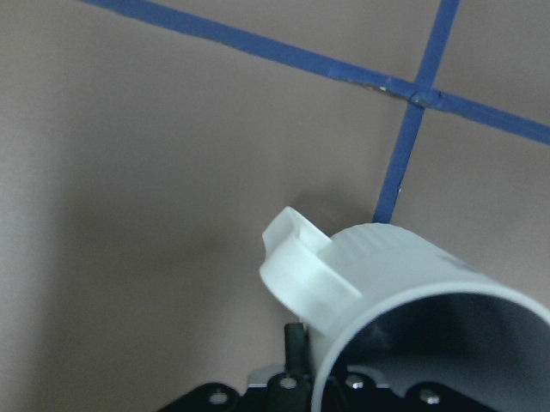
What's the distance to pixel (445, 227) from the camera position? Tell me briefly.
About 22.3cm from the camera.
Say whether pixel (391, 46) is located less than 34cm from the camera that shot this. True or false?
true
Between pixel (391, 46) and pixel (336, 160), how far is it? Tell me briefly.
About 6.5cm apart.
